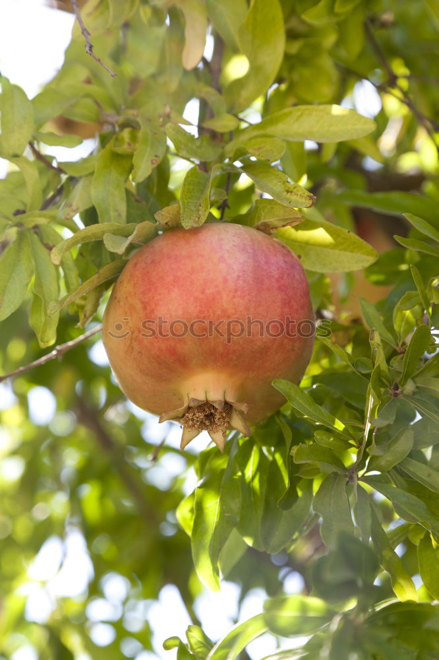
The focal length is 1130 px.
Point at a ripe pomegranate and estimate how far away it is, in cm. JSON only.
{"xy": [198, 321], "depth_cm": 43.6}
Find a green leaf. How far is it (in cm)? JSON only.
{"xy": [311, 125], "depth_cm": 50.0}
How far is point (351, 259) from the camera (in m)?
0.500
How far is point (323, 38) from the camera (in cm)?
61.9
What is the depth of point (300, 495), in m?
0.498
